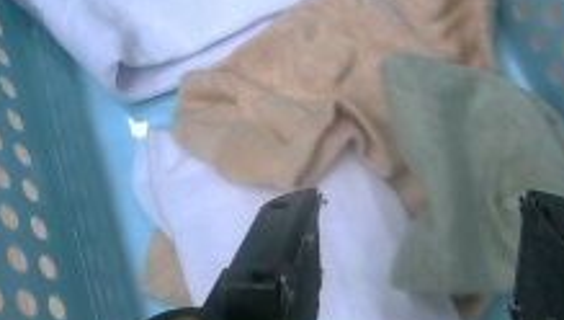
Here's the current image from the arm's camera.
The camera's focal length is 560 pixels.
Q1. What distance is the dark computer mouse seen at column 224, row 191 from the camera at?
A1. Not in this picture.

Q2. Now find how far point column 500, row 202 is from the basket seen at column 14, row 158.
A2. About 17.0 centimeters.

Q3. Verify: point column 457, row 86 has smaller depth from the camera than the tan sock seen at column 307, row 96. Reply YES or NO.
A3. YES.

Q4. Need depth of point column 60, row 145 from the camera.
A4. About 24.3 centimeters.

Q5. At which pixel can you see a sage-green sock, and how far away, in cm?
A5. column 472, row 169, 17.7 centimeters

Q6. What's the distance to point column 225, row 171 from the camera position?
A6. About 20.0 centimeters.

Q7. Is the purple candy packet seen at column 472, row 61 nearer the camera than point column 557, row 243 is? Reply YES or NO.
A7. Can't see any purple candy packet.

